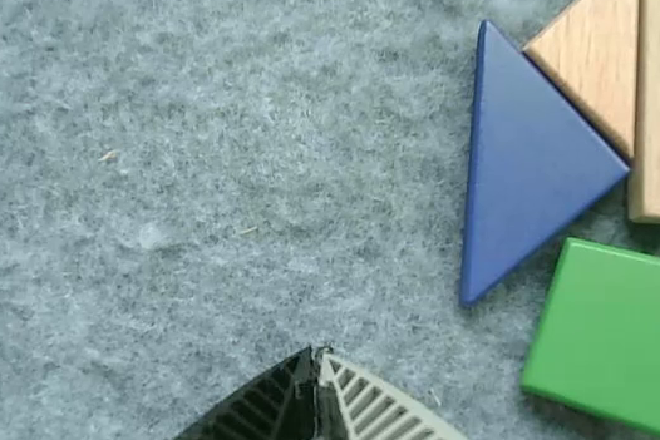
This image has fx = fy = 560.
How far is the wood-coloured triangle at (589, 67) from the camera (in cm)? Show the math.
Physical size ≈ 2.0 cm
Endpoints: (538, 65), (634, 69)
Size in the image = √((634 - 538)² + (69 - 65)²) = 96 px
Depth = focal length × physical size / size in the image = 560 × 2.0 / 96 = 11.7 cm
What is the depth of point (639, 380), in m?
0.113
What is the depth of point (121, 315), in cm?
13.9
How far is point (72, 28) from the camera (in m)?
0.146
